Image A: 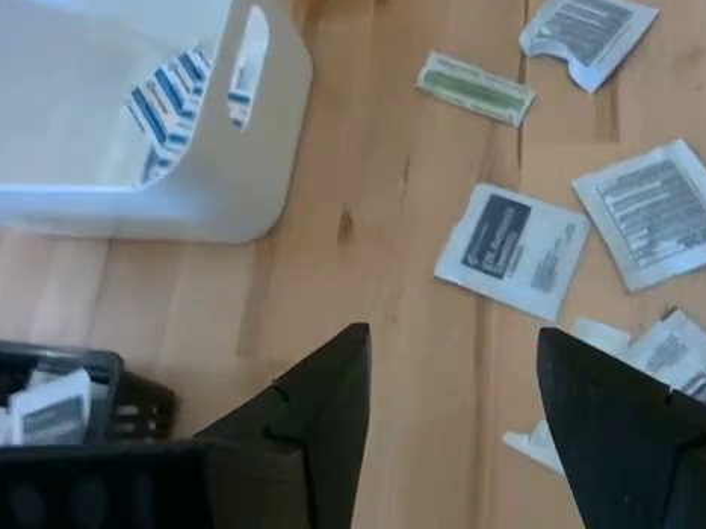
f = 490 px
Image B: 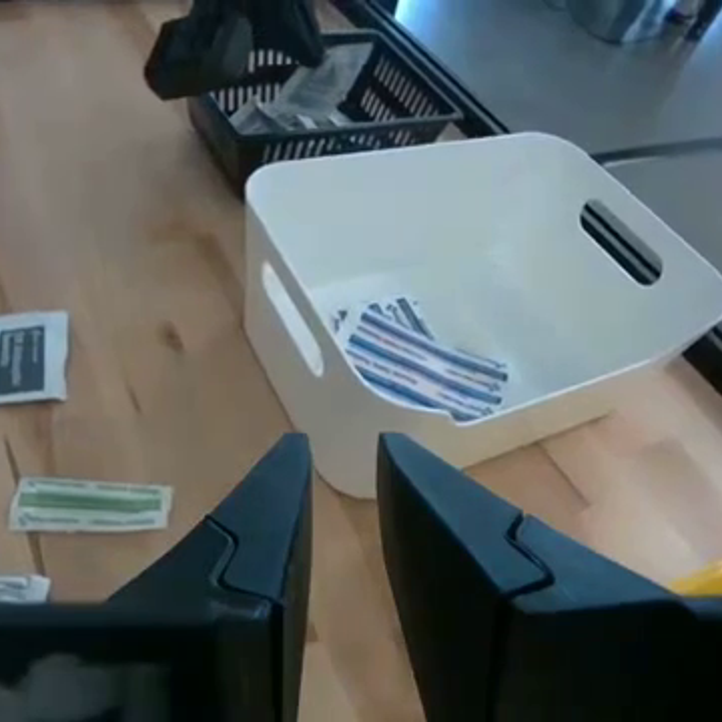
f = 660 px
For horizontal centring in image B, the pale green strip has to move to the right.
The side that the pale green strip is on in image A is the right.
